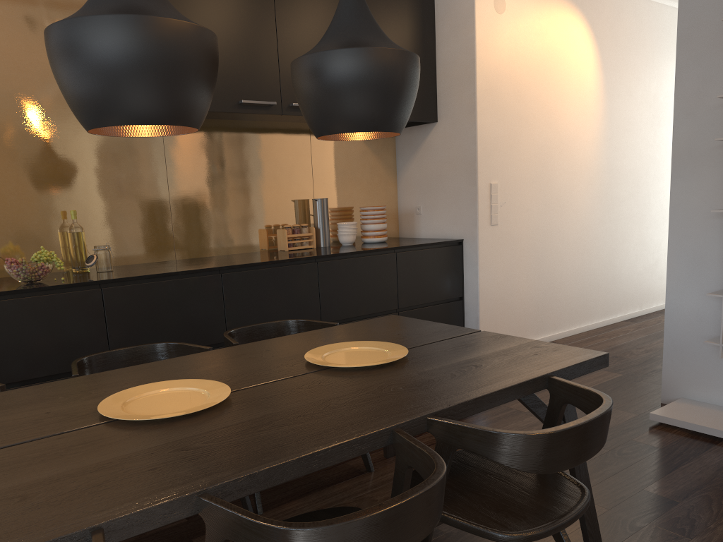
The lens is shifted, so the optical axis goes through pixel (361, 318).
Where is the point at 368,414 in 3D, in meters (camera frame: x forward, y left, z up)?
(1.57, -0.02, -0.24)

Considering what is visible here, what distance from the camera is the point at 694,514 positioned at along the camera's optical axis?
7.61 ft

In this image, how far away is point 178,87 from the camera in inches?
58.2

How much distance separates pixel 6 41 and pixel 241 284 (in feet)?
5.72

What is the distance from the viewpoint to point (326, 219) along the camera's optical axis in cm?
440

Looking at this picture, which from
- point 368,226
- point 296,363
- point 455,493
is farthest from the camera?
point 368,226

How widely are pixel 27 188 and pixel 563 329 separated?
3.98 metres

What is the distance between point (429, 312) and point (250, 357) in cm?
235

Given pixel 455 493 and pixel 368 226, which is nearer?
pixel 455 493

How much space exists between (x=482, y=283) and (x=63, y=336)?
9.08ft

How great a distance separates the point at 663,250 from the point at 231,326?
177 inches

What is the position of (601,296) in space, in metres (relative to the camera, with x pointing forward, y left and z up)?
(5.45, -2.10, 0.19)

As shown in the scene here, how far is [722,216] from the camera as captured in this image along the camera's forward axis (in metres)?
3.11

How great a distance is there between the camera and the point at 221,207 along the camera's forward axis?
4098 mm

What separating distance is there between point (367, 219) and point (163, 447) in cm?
331

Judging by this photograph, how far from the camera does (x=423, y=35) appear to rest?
14.3 feet

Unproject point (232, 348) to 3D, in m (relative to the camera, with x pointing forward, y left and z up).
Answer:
(2.37, 0.49, -0.12)

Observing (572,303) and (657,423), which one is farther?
(572,303)

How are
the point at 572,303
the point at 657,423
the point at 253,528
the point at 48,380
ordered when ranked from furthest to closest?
the point at 572,303 → the point at 657,423 → the point at 48,380 → the point at 253,528

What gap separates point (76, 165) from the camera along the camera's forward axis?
353 centimetres

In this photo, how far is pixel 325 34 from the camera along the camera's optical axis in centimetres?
192

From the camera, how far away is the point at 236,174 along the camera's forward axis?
4.13 metres

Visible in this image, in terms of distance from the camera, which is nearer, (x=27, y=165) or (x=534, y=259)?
(x=27, y=165)
